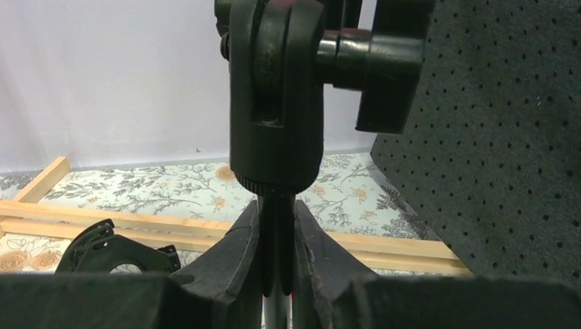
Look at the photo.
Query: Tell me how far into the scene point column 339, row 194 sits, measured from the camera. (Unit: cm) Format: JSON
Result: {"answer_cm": 52.8}
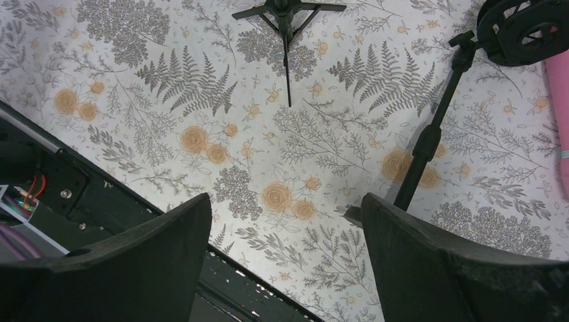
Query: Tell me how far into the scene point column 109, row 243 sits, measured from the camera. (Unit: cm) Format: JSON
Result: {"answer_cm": 8.7}
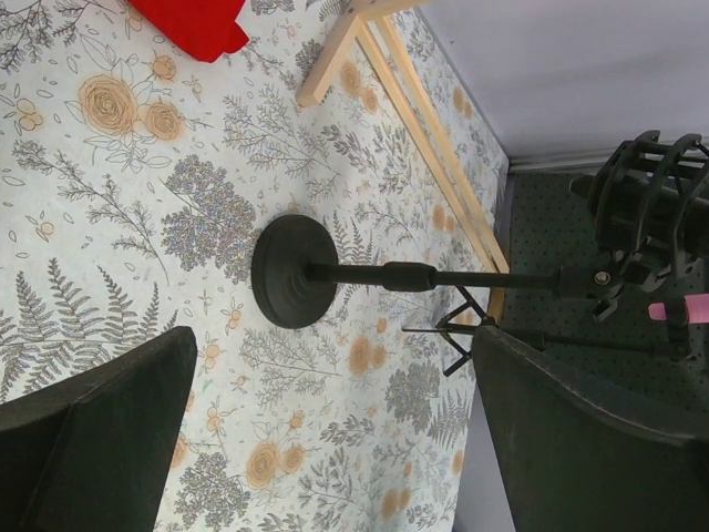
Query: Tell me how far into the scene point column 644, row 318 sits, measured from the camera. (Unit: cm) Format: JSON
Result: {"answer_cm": 74.3}
